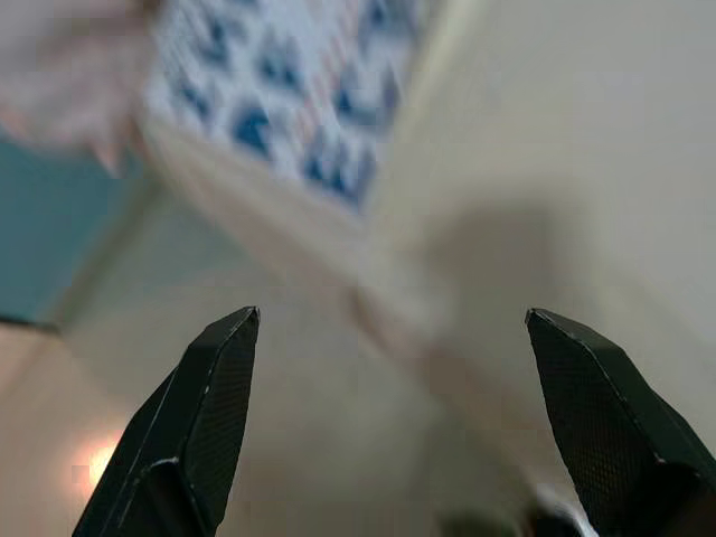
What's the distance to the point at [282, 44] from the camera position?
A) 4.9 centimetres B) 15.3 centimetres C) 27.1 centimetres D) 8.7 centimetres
C
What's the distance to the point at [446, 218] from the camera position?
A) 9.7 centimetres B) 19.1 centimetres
B
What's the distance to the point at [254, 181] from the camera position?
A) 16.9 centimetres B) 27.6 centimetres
B
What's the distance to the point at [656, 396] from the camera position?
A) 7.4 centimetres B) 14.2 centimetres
A
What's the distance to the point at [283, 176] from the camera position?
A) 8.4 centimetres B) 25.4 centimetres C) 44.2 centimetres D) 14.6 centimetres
B
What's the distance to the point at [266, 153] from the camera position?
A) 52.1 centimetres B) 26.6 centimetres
B
